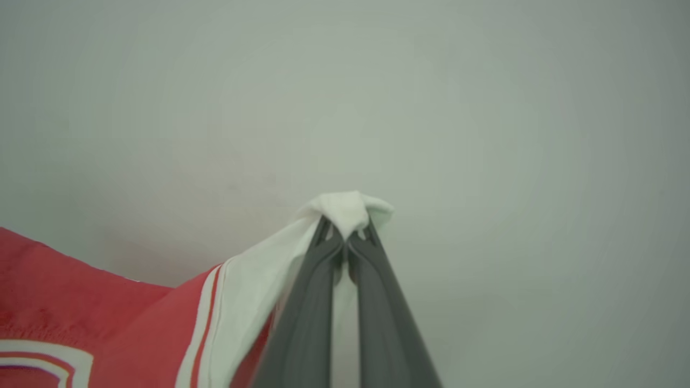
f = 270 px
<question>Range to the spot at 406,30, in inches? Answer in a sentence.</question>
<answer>From where the picture was taken, the spot at 406,30 is about 8.4 in away.</answer>
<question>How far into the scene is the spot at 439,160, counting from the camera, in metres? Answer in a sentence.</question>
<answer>The spot at 439,160 appears at a camera distance of 0.232 m.</answer>
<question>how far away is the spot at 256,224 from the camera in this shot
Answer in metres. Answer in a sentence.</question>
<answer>From the viewpoint of this photo, the spot at 256,224 is 0.288 m away.</answer>
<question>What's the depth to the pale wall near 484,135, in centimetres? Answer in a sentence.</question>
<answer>Along the camera's viewing axis, the pale wall near 484,135 is 21.9 cm out.</answer>
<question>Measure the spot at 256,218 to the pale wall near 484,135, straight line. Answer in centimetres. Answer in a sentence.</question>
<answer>In the real scene, the spot at 256,218 and the pale wall near 484,135 are separated by 23.6 cm, point to point.</answer>
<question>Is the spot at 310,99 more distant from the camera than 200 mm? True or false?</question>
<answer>True.</answer>
